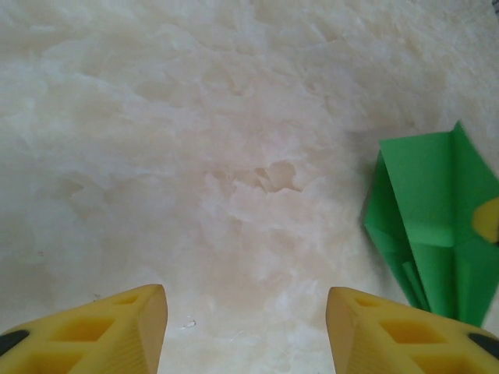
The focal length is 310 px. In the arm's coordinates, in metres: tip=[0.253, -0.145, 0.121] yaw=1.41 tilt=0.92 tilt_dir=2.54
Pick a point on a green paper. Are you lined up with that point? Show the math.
Green paper: pixel (432, 177)
Spot straight below the gripper: (158, 299)
Offset right in the image ~ 0.205 m
Offset up in the image ~ 0.099 m
Image right, in the arm's axes = (cos(yaw), sin(yaw)) = (cos(1.41), sin(1.41)) = (0.160, 0.987)
Image up, in the arm's axes = (-sin(yaw), cos(yaw)) = (-0.987, 0.160)
Move = offset right * image right + offset up * image up = 0.205 * (0.160, 0.987) + 0.099 * (-0.987, 0.160) = (-0.065, 0.218) m
New position = tip + move = (0.253, -0.145) + (-0.065, 0.218) = (0.188, 0.073) m
Length of the move = sqrt((-0.065)**2 + 0.218**2) = 0.227 m
Lined up (within 0.02 m)? 0.227 >= 0.02, so no
